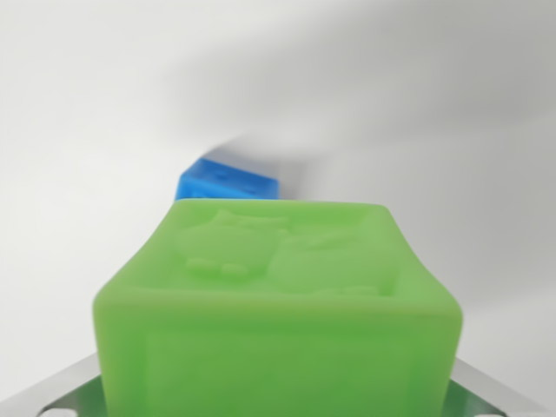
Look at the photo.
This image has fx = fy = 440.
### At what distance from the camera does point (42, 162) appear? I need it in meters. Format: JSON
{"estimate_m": 0.283}

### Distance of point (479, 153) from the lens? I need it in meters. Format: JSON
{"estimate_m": 0.278}

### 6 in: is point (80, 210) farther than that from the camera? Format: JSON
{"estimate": true}

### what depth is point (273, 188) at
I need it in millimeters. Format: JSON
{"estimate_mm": 264}

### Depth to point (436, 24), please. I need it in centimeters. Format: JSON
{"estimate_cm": 25.6}

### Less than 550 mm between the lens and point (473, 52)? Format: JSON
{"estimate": true}

